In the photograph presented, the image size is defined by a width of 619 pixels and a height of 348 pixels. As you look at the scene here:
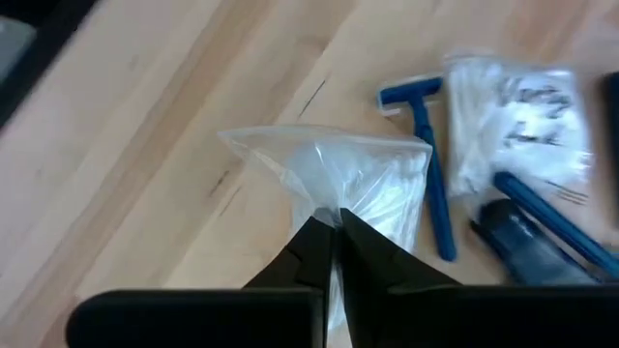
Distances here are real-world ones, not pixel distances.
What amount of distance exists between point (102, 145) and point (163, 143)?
3.9cm

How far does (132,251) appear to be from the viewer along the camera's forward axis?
19.5 cm

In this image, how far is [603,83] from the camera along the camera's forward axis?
208 millimetres

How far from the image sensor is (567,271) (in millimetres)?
174

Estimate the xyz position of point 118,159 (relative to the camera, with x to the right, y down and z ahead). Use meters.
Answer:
(-0.120, -0.008, 0.198)

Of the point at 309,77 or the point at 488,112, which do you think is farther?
the point at 309,77

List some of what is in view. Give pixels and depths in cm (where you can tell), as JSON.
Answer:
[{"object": "printed white packet", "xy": [523, 110], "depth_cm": 17.6}, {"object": "blue razor", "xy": [431, 169]}]

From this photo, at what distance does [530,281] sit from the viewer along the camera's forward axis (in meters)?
0.174

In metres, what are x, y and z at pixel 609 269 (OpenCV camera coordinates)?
(0.177, 0.056, 0.182)

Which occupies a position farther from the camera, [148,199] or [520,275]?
[148,199]

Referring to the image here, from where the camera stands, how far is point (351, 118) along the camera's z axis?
203 millimetres

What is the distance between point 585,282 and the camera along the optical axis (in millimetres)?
176

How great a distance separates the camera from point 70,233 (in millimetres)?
195

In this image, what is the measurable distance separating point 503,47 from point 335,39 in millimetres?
113

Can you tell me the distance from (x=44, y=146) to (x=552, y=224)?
0.311 meters

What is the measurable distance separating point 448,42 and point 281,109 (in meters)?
0.119

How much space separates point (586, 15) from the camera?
0.211 meters
